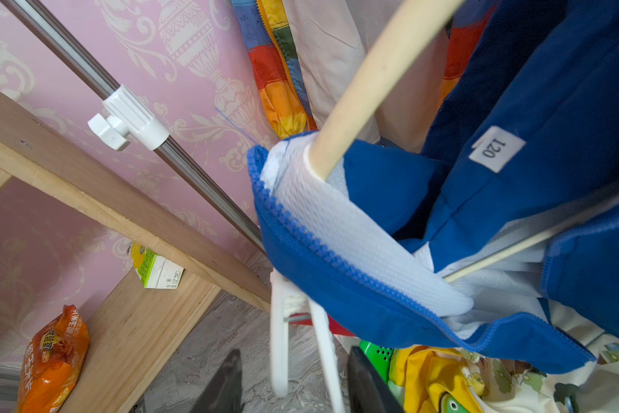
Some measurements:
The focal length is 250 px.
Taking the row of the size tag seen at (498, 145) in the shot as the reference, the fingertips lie below it.
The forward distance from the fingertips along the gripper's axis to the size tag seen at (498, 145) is 4.1 cm.
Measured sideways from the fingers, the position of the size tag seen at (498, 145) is 8.3 cm right.
